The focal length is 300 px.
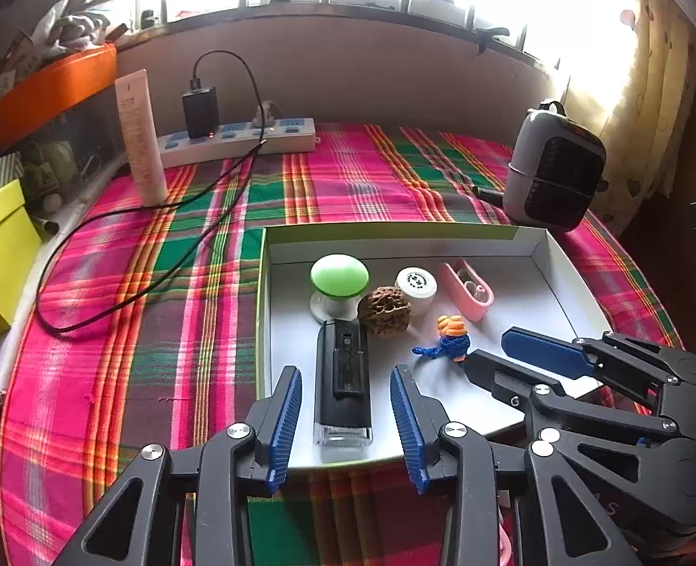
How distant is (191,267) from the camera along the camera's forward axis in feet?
0.67

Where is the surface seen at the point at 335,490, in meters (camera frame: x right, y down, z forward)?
(-0.006, 0.100, 0.118)

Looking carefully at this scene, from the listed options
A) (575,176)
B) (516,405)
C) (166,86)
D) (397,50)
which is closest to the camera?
(516,405)

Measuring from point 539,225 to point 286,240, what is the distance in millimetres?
268

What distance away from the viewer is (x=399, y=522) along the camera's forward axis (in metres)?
0.11

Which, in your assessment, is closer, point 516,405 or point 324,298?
point 516,405

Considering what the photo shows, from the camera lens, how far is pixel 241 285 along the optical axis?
0.20m

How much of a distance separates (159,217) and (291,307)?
180 mm

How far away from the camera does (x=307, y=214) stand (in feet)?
0.84

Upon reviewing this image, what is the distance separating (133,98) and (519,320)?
0.38m

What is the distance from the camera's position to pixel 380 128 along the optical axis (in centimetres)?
44.2

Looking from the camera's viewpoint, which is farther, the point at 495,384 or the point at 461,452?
the point at 495,384

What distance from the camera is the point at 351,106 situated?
467mm

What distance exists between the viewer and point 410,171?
34.0 centimetres

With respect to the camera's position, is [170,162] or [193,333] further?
[170,162]

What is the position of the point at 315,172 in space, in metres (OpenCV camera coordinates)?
(-0.036, -0.122, 0.311)

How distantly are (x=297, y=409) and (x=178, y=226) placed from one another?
215 mm

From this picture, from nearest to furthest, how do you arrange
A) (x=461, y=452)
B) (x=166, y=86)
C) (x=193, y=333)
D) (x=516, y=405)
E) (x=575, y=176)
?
(x=461, y=452)
(x=516, y=405)
(x=193, y=333)
(x=575, y=176)
(x=166, y=86)

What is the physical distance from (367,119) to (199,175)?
0.33 meters

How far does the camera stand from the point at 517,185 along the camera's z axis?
258 mm

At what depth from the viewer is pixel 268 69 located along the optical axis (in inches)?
15.37

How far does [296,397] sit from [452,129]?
1.954 ft

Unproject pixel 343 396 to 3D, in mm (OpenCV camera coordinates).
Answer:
(-2, 52, 129)
